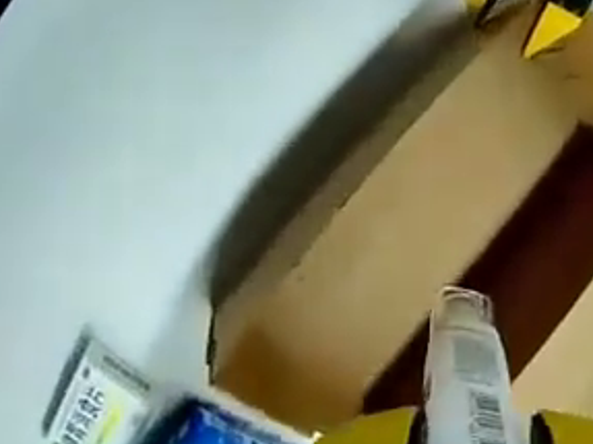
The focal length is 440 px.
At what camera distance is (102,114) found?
0.256 metres

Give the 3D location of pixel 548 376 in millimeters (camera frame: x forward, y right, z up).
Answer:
(243, 161, -107)

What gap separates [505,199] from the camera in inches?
11.85

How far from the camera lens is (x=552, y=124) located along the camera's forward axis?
0.957ft

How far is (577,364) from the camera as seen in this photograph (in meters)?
0.248

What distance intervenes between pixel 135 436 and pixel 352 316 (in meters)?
0.204

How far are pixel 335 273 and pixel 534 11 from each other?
20.9 cm

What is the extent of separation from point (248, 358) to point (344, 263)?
9.1 cm

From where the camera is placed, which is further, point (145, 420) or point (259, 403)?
point (145, 420)

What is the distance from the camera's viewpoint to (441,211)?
0.975ft

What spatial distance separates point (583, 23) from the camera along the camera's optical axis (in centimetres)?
19.8

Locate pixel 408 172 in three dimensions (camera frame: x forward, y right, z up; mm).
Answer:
(288, 75, 34)

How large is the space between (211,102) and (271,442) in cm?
24.6

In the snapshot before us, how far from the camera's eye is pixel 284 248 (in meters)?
0.234

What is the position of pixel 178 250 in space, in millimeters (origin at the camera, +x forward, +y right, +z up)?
(281, -79, -18)

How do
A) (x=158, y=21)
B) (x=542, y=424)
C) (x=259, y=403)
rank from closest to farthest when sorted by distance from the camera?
1. (x=542, y=424)
2. (x=259, y=403)
3. (x=158, y=21)

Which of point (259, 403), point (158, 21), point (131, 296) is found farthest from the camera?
point (131, 296)

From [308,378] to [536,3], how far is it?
0.292 meters

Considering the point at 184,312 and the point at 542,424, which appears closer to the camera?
the point at 542,424

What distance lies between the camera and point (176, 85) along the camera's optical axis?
0.258m

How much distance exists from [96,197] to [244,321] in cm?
13.4

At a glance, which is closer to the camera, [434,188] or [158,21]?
[158,21]

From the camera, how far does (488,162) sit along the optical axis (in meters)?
0.292
